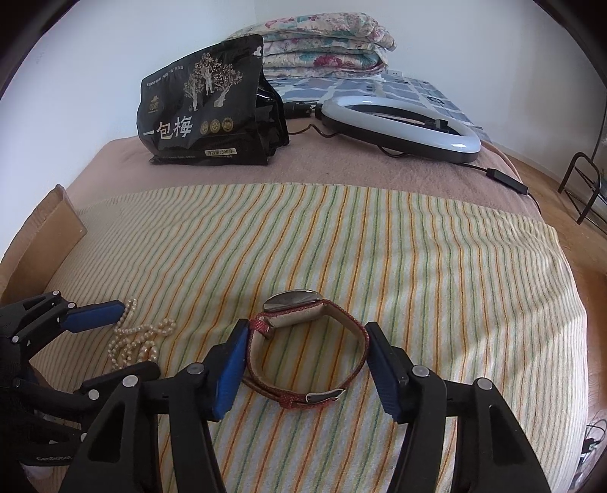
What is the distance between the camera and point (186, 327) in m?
0.127

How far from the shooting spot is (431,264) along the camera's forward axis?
140 millimetres

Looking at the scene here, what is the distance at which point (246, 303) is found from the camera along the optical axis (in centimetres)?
13.5

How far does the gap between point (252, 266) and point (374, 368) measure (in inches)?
3.86

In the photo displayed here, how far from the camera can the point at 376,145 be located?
236mm

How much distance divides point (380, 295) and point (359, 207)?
7.9cm

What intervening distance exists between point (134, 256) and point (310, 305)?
0.167 metres

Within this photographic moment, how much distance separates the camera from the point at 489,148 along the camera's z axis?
28.2 cm

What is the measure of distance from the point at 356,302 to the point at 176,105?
0.316m

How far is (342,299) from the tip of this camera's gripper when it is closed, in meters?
0.026

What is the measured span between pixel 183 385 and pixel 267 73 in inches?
42.97

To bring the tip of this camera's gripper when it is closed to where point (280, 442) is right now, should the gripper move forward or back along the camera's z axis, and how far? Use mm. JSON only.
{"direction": "back", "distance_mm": 41}

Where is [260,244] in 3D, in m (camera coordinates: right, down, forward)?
(-0.031, -0.013, 0.162)

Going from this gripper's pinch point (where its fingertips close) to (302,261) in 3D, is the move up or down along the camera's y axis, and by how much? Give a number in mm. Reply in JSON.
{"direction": "up", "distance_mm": 38}

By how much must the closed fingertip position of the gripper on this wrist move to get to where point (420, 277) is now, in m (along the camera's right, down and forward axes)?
(0.072, -0.028, 0.006)

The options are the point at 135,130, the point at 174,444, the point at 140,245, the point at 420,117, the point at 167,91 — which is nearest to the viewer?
the point at 174,444

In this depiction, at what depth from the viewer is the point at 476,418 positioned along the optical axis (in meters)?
0.046

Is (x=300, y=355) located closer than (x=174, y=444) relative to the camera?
No

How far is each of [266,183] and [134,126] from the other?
73.0 cm

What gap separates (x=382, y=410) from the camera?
9.3 centimetres

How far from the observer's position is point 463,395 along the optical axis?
0.200 ft

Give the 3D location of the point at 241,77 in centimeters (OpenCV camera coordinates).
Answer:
(-6.5, -19.2, 17.7)

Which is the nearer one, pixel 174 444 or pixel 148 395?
pixel 174 444

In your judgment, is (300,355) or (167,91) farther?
(167,91)

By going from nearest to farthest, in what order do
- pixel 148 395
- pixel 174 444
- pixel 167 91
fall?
1. pixel 174 444
2. pixel 148 395
3. pixel 167 91

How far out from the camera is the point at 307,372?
0.110m

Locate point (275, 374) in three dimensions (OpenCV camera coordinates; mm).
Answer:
(-15, 57, 111)
